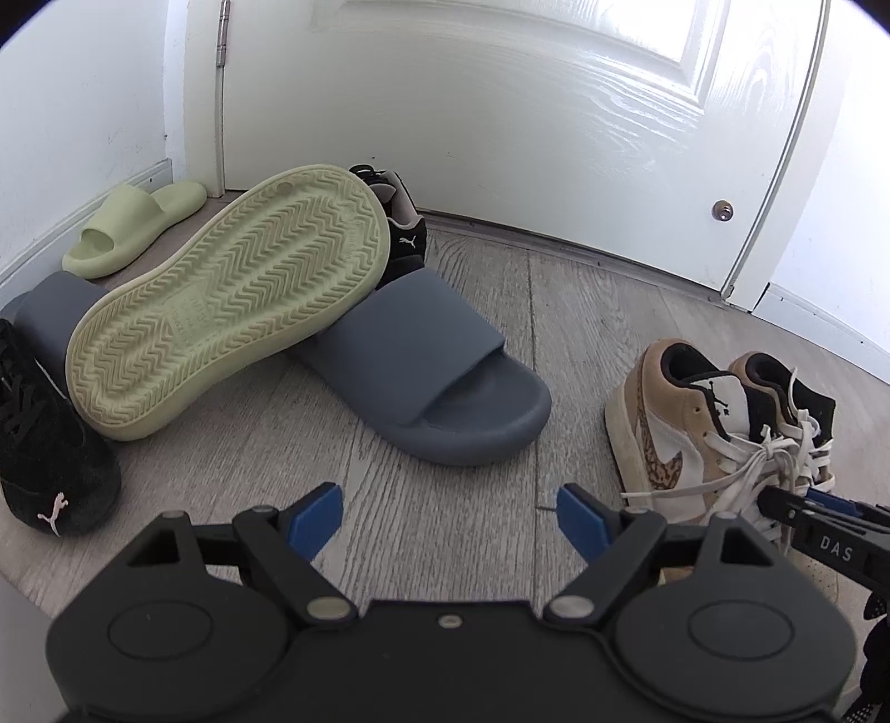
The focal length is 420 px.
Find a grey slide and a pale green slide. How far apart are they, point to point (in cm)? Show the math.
Grey slide: pixel (415, 362), depth ≈ 25.5 cm
Pale green slide: pixel (298, 249), depth ≈ 24.6 cm
Offset in the image plane ≈ 10.6 cm
Depth offset = 25.5 − 24.6 = 0.9 cm
Distance = √(offset in the image plane² + depth offset²) = √(10.6² + 0.9²) = 10.6 cm
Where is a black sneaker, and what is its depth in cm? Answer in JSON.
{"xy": [406, 224], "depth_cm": 38.6}
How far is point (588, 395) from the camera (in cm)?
34.6
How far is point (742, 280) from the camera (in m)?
0.520
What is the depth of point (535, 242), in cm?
54.1
